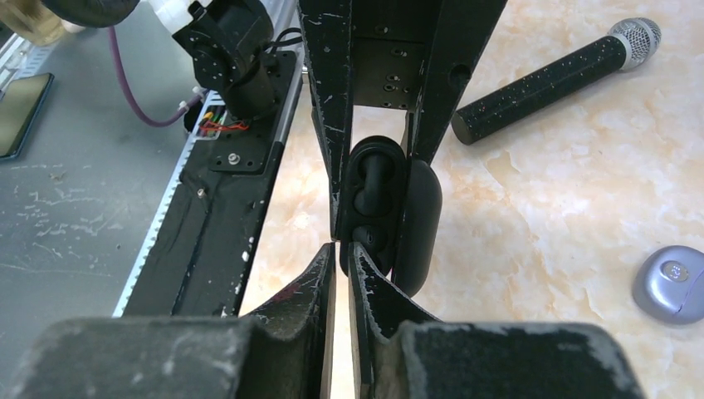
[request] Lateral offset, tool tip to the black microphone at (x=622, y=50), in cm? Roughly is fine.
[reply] Right by 28 centimeters
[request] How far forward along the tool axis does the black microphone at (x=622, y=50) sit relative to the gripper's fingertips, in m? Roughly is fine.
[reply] 0.27 meters
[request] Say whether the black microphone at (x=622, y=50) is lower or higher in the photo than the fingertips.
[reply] Higher
